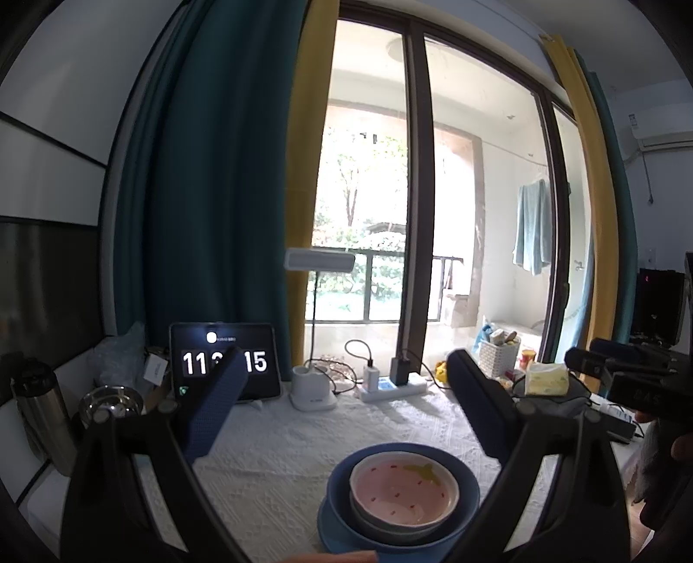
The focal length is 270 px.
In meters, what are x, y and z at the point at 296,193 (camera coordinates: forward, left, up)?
(0.563, 0.106, 0.190)

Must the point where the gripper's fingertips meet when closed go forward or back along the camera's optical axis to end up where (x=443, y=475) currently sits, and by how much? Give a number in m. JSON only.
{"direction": "forward", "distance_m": 0.103}

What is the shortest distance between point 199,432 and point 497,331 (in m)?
0.784

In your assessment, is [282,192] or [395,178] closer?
[282,192]

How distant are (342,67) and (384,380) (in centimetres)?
102.4

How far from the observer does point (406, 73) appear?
757 mm

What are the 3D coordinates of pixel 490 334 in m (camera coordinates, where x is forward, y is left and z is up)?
(0.679, -0.424, -0.159)

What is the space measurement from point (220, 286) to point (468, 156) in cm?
108.2

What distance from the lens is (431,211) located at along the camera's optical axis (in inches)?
30.44

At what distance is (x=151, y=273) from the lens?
1.661 feet

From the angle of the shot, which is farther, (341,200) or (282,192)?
(341,200)

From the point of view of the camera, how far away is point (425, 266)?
0.783 m

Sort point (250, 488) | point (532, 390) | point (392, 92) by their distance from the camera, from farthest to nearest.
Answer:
point (392, 92), point (532, 390), point (250, 488)

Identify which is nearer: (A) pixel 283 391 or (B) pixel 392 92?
(A) pixel 283 391

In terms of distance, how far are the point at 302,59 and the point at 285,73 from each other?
0.305ft

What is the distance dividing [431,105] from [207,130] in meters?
0.718

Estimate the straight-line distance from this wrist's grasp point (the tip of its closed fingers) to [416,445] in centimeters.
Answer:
25.5

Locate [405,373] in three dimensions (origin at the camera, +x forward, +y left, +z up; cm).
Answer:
(62.9, -15.4, -23.6)

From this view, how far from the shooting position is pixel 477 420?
0.075m

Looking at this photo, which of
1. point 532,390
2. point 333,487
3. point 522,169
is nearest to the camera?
point 333,487

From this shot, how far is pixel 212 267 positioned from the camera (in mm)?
547

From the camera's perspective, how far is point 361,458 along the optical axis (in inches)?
10.35

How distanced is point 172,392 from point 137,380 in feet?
0.385

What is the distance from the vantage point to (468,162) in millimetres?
988

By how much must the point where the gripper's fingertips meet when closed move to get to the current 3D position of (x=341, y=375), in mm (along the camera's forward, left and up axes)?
(558, 7, -225)

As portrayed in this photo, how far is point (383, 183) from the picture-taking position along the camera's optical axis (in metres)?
0.826

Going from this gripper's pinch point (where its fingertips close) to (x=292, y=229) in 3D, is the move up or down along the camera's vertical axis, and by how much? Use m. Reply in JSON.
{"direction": "up", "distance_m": 0.146}
